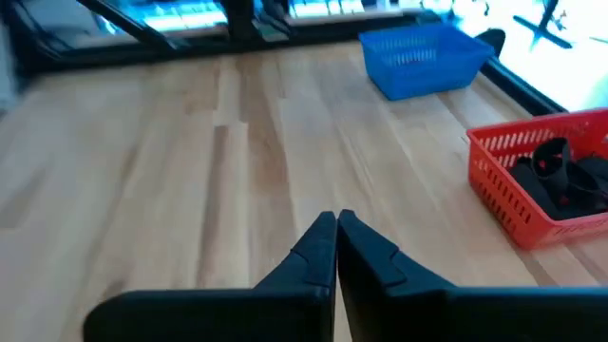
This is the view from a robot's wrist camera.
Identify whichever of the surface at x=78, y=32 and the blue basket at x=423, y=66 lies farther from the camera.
The surface at x=78, y=32 is further away.
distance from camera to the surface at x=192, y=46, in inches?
I'd estimate 21.7 in.
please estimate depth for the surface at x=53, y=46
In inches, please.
21.8 in from the camera.
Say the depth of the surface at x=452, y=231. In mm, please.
273 mm or so.
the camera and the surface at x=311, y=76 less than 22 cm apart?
No.
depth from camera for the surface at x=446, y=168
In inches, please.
That's 13.0 in.
